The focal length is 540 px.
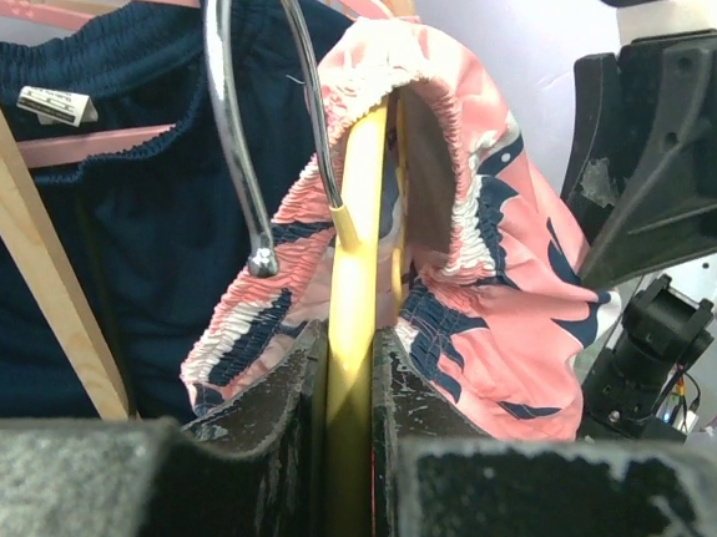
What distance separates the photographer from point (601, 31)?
74.3 cm

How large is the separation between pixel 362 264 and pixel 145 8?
257 millimetres

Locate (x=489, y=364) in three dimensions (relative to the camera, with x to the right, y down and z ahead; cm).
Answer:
(5.9, 4.3, 24.0)

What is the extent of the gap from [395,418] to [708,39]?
0.242 metres

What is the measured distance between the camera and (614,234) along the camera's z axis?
0.244 meters

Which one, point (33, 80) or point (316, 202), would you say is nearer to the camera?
point (316, 202)

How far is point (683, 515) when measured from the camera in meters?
0.031

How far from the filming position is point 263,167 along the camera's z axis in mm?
355

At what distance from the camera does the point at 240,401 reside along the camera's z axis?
0.294ft

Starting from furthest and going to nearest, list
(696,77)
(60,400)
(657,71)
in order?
(60,400) → (657,71) → (696,77)

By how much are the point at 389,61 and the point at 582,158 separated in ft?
0.517

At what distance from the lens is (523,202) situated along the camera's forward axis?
0.223 metres

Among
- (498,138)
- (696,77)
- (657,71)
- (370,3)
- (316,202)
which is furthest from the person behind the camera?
(370,3)

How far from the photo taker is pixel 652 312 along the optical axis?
56.5cm

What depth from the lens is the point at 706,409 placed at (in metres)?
0.626

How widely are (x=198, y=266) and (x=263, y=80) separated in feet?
0.487

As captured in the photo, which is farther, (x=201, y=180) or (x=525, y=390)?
(x=201, y=180)

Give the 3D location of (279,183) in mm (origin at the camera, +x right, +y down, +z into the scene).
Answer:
(-52, -57, 362)

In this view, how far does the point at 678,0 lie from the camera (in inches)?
9.35

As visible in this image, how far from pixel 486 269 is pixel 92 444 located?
7.76 inches

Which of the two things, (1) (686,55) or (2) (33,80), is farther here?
(2) (33,80)

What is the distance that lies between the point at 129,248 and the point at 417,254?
9.12 inches

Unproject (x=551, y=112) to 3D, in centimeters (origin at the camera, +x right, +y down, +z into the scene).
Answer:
(31.3, -25.2, 85.6)
